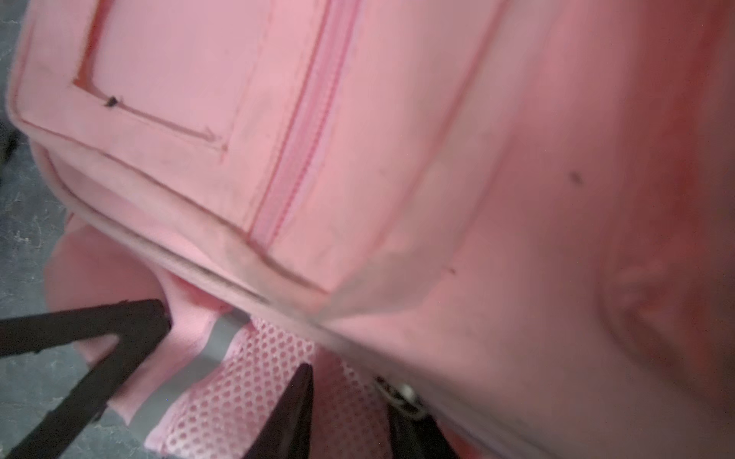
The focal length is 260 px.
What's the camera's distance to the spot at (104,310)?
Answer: 9 cm
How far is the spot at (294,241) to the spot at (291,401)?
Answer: 5 cm
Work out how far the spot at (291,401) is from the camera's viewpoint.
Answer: 8 cm
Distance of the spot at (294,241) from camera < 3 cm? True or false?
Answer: false
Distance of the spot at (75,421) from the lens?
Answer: 8 cm
